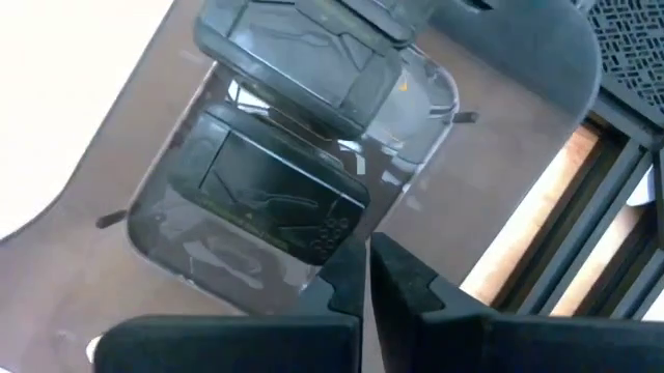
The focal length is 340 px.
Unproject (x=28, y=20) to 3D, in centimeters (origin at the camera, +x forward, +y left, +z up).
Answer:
(16.4, 14.9, 8.2)

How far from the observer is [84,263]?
184mm

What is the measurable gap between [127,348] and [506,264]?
8.39 inches

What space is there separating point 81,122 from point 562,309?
0.968 ft

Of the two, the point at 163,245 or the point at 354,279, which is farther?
the point at 163,245

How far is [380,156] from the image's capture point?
0.187m

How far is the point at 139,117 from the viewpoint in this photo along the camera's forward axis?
17.5 centimetres

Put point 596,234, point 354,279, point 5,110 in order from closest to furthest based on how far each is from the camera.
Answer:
point 354,279, point 5,110, point 596,234

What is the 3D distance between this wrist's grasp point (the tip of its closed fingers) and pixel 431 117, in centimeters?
10.4

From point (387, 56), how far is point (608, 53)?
0.510ft

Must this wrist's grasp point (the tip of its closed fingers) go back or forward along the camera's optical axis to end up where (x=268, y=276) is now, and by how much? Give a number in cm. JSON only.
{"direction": "forward", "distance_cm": 8.3}

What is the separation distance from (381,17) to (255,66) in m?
0.039

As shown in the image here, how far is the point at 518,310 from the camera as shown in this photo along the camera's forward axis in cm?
19.6

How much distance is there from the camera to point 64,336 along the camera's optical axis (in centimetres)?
19.0

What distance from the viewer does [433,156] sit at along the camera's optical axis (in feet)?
0.620

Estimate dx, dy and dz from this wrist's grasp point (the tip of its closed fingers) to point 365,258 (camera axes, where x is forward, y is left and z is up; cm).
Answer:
(-2.4, 0.3, 0.1)

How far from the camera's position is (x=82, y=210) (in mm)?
180

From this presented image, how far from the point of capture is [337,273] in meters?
0.075

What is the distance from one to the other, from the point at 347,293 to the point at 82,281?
0.620 ft

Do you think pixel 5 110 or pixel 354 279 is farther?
pixel 5 110

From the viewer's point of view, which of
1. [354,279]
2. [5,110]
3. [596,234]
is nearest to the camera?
[354,279]

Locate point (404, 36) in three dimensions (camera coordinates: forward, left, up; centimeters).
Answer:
(9.9, -2.1, 4.4)

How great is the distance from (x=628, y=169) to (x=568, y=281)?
7.1 centimetres

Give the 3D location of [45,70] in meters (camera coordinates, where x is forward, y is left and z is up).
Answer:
(0.168, 0.145, 0.058)

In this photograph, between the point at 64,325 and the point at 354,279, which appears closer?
the point at 354,279

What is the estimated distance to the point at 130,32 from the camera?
16.8 centimetres

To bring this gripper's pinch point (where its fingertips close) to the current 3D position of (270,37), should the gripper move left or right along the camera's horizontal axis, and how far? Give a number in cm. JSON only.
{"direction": "left", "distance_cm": 2.8}
